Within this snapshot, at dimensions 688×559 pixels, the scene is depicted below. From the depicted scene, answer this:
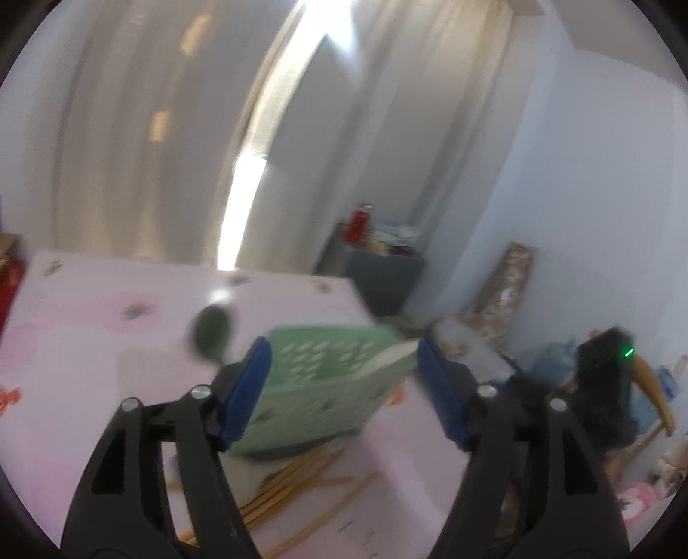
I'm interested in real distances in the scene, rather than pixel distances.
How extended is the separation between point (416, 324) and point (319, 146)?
1.143 meters

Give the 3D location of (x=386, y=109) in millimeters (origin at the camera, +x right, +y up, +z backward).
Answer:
(183, 731, -994)

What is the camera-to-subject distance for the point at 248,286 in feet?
1.586

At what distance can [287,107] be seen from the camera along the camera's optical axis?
887 mm

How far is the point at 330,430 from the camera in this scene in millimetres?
247

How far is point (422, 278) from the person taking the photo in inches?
62.75

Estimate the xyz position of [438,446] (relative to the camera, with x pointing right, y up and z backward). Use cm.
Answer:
(13.3, -24.4, -29.8)

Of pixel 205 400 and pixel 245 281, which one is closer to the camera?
pixel 205 400

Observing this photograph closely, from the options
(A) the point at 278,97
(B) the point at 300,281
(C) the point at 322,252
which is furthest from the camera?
(C) the point at 322,252

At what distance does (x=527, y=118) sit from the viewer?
101.6 centimetres

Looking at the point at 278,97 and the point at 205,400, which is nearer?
the point at 205,400

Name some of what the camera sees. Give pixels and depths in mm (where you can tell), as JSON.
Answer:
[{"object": "grey cabinet", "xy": [387, 274], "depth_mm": 1320}, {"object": "green perforated basket", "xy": [327, 379]}]

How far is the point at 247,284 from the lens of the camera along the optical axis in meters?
0.490

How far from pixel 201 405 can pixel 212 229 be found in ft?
3.599

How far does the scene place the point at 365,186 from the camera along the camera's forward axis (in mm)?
1299

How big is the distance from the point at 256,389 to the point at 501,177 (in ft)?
4.932

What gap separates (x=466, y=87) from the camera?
1158mm

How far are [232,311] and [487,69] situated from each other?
181.6 centimetres
